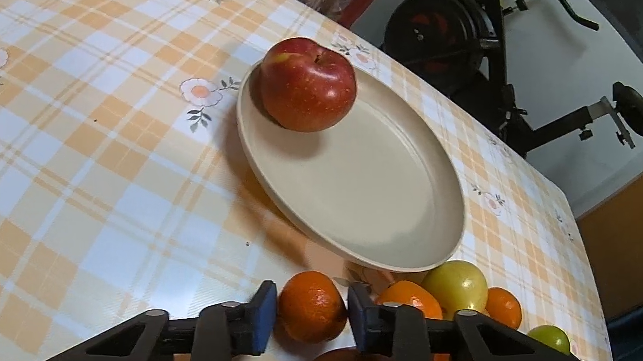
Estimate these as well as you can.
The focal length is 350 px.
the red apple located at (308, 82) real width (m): 0.064
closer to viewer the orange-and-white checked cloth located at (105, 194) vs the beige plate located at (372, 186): orange-and-white checked cloth
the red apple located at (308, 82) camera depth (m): 0.196
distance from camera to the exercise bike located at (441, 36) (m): 1.176
